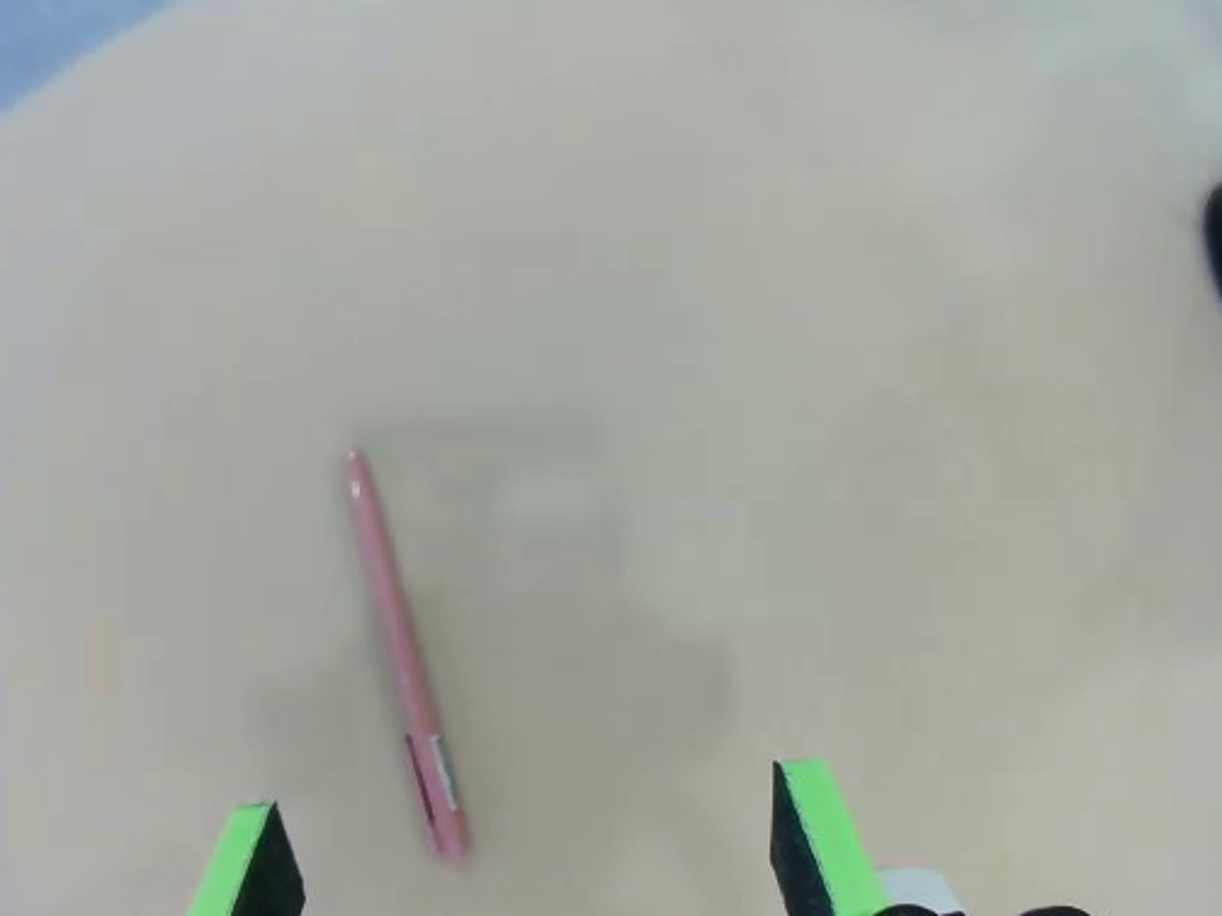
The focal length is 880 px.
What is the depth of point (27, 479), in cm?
30.0
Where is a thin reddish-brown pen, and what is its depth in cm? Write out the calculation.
Position in the image: (404, 662)
Endpoints: (350, 450), (454, 858)
Span in the image = √((454 - 350)² + (858 - 450)²) = 421 px
Actual span ≈ 14.4 cm
Depth = focal length × actual span / span in the image = 880 × 14.4 / 421 = 30.1 cm
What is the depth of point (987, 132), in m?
0.284
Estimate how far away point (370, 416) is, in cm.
29.5
